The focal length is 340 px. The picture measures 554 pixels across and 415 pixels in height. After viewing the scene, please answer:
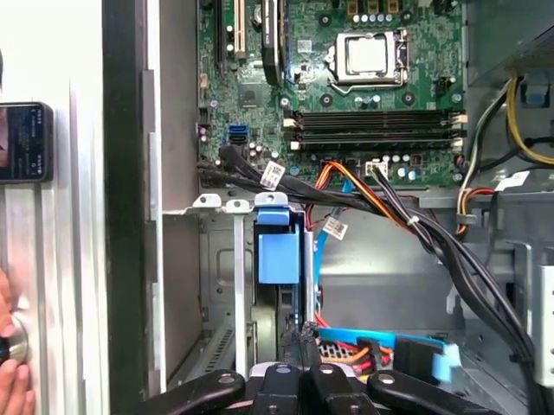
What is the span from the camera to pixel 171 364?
23.3cm

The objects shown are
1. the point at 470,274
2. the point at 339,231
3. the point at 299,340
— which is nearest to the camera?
the point at 299,340

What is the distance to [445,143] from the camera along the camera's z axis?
298mm

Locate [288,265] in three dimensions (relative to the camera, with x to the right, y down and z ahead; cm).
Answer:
(0.6, 2.9, 18.0)

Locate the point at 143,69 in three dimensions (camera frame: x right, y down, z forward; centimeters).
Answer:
(-6.7, -7.1, 17.0)

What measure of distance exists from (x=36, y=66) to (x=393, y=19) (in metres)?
0.356

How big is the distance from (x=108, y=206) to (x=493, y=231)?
25.5 cm

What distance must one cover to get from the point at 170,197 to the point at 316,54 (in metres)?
0.191

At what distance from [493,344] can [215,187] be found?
271 millimetres

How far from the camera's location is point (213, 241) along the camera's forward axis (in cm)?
33.6

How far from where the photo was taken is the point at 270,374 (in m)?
0.112

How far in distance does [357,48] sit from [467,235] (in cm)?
19.3

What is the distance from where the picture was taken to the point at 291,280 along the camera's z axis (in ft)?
0.590

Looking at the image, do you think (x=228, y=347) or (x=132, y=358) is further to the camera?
(x=228, y=347)

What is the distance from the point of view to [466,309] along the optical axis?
0.891ft

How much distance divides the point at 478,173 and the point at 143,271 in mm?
296

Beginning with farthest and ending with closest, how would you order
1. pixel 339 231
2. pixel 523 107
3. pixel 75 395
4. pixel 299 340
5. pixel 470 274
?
pixel 75 395
pixel 523 107
pixel 339 231
pixel 470 274
pixel 299 340

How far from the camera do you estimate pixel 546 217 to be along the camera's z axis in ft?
0.686

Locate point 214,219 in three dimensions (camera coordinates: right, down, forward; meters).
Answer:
(-0.061, 0.008, 0.334)

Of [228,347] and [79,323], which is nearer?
[228,347]

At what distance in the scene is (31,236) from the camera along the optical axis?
35.0 cm

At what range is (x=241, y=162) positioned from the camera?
0.857 feet

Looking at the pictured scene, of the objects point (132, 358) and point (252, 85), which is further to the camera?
point (252, 85)
